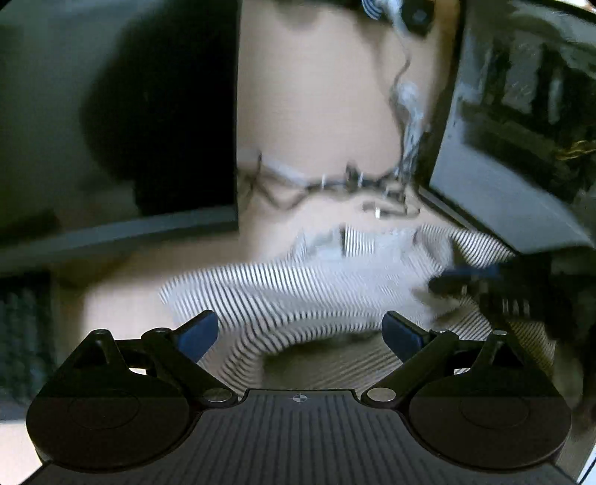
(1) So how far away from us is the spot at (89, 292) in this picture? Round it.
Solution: 0.23 m
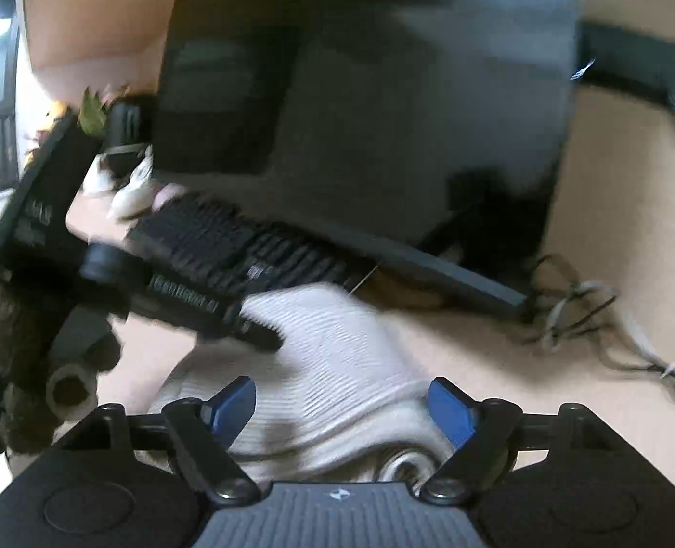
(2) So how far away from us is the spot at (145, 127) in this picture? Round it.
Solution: 0.87 m
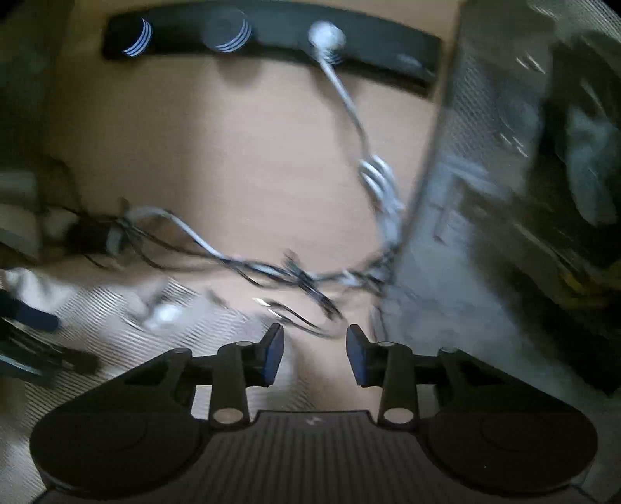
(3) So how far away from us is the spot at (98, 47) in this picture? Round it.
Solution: 0.23 m
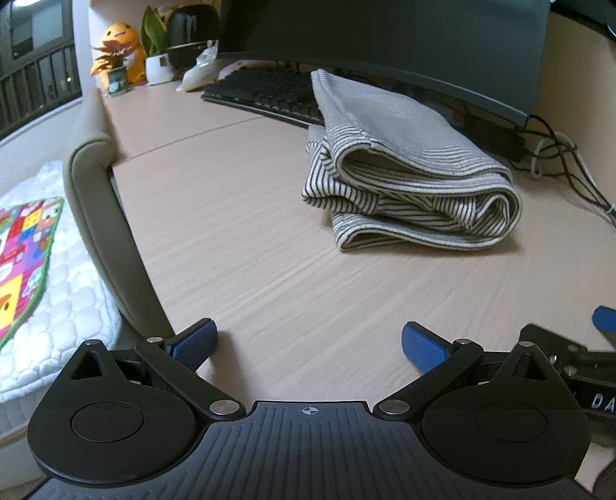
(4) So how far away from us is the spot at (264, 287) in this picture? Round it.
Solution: 0.20 m
